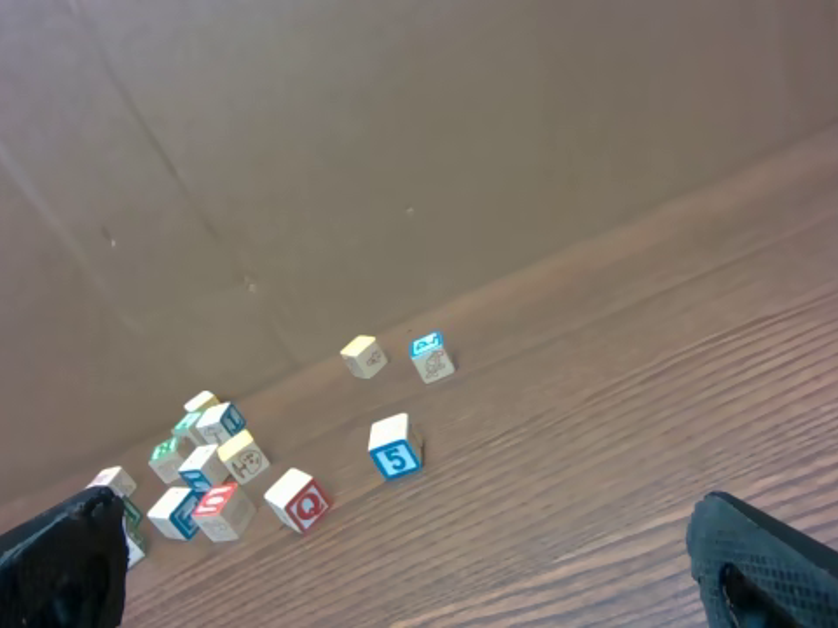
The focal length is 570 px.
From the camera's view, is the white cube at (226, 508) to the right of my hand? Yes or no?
no
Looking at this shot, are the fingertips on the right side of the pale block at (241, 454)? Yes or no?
yes
